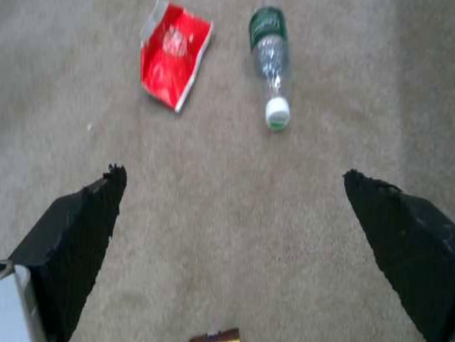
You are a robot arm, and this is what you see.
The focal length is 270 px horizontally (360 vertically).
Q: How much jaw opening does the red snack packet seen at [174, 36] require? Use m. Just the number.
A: 0.095
